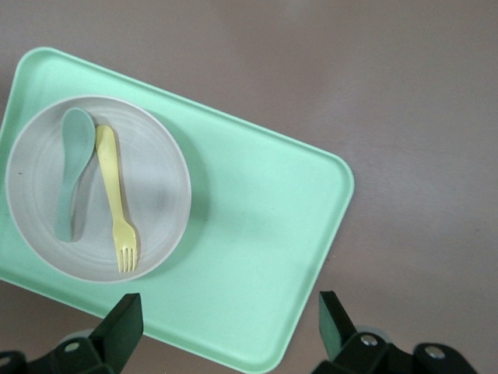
Taking x to grow rightward, would the offset dx = x_centre - x_object for the plate located at 156,192 be negative or positive?
=> positive
If the camera pans steadily, which direction, right or left, makes the plate located at 156,192 drop out of view soonest?
=> right
